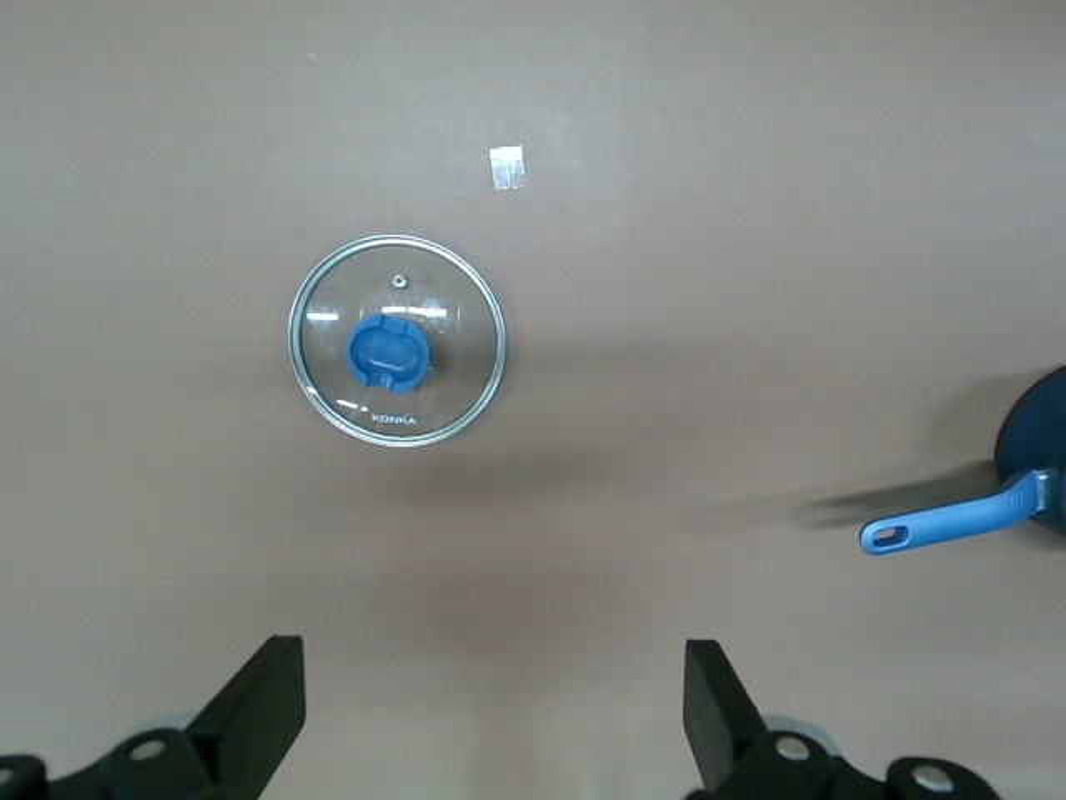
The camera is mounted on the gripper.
Going by the picture, should the handle located at (1023, 495) be shifted left or right to make it less off-centre?
left
If I exchange the positions of the lid located at (397, 340) and the handle located at (1023, 495), which way does the lid located at (397, 340) travel in this photo, right or left?
right
